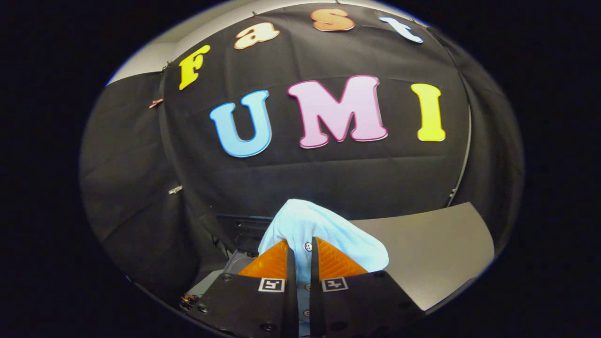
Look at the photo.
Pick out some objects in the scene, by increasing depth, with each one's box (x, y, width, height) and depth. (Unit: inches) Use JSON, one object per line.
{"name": "pink letter M", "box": [288, 75, 100, 73], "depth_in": 20.1}
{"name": "blue letter U", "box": [209, 90, 62, 67], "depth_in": 24.0}

